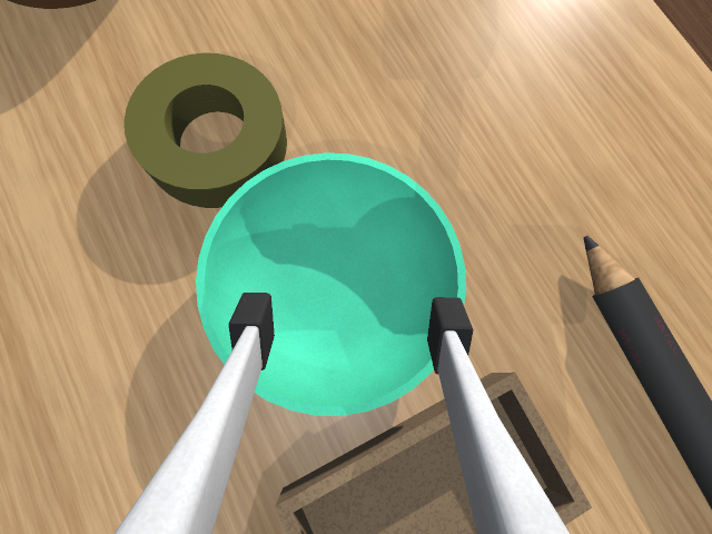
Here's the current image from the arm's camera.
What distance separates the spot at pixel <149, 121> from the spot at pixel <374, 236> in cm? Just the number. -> 10.3
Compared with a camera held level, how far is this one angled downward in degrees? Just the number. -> 75
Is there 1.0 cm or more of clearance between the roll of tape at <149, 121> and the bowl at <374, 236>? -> no
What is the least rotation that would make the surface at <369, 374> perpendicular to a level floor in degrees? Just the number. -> 45
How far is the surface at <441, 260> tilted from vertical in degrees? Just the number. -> 31
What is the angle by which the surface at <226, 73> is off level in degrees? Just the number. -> 0
